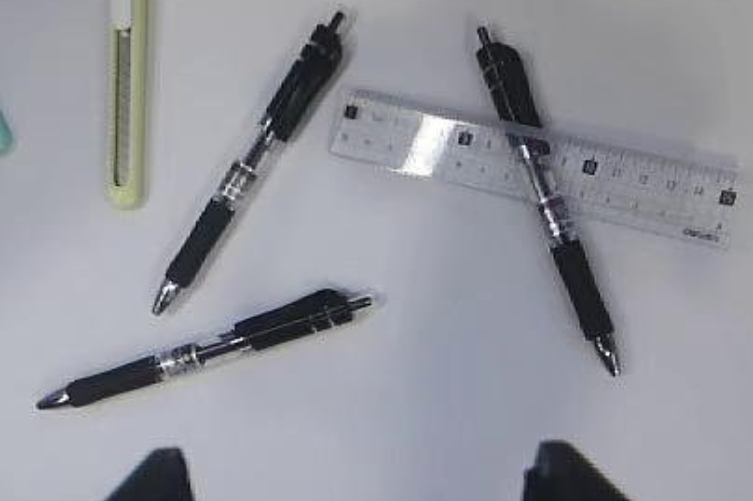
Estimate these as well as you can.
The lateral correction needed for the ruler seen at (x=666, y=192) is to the right.
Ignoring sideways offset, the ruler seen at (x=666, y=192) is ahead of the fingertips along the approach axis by 23 cm.
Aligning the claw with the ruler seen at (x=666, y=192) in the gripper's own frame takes 13 cm to the right and 4 cm down.
